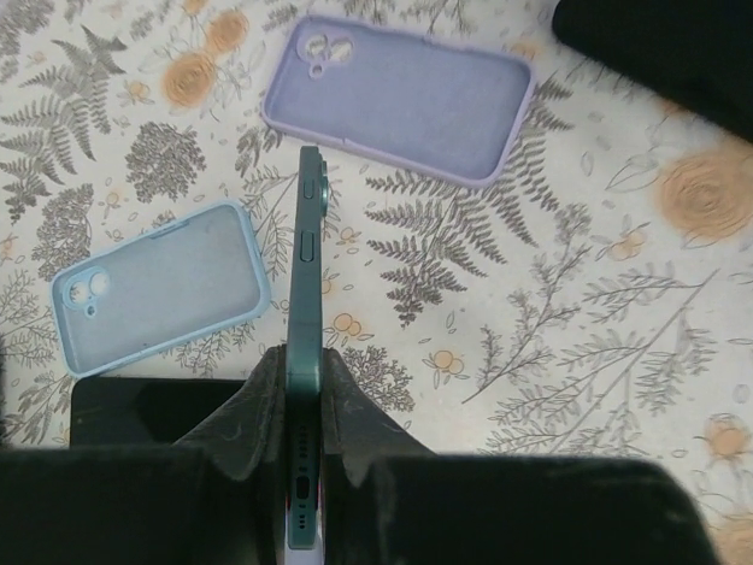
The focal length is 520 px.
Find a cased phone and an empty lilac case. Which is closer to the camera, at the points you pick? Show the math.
Cased phone: pixel (307, 264), depth: about 13.0 cm
Empty lilac case: pixel (399, 96), depth: about 30.5 cm
Compare the depths: 13.0 < 30.5
Closer to the camera: cased phone
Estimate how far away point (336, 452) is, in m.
0.075
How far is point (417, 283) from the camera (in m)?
0.292
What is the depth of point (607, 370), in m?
0.259
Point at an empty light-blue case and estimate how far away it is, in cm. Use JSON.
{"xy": [160, 286], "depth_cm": 33.7}
